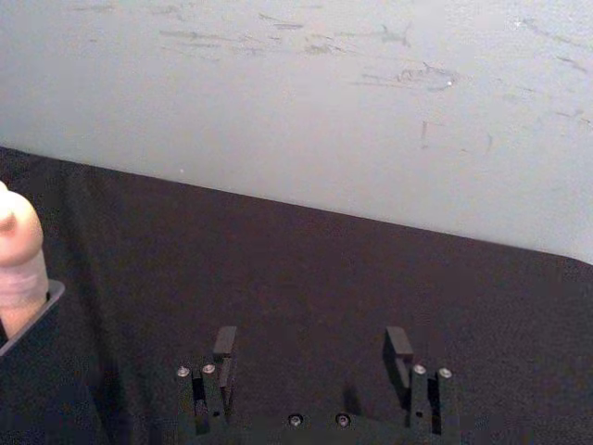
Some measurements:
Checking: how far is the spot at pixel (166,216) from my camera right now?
approximately 14.4 in
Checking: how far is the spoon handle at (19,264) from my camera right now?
approximately 4.1 in
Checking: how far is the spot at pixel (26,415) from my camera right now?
approximately 4.8 in
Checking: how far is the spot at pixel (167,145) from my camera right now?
approximately 16.0 in
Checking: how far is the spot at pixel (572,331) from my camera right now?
approximately 11.8 in
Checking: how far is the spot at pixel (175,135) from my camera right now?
approximately 15.7 in
